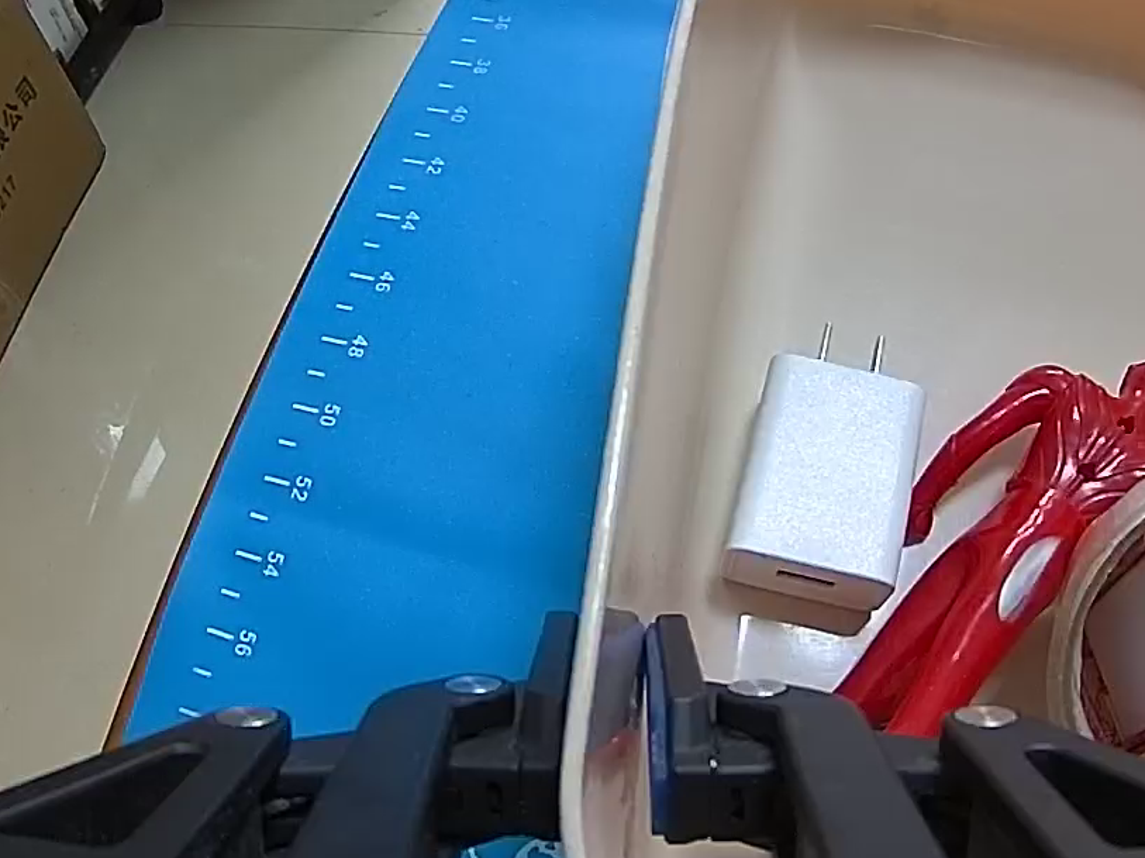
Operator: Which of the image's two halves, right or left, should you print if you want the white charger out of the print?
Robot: left
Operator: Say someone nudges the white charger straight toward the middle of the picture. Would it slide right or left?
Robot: left
